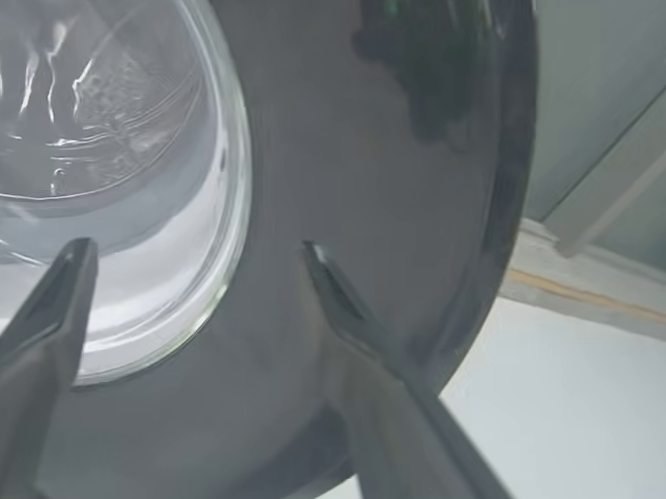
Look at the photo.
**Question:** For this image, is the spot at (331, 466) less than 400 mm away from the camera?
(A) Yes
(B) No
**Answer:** A

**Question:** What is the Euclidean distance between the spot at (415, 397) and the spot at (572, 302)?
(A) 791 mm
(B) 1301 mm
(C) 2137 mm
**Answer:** C

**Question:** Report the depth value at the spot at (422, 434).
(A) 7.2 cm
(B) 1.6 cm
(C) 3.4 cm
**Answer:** A

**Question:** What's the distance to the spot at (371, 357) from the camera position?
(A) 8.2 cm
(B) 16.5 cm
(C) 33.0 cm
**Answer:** A

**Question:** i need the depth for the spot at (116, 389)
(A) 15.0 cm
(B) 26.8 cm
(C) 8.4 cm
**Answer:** B

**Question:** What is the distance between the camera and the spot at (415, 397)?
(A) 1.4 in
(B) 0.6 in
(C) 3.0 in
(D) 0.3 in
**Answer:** C

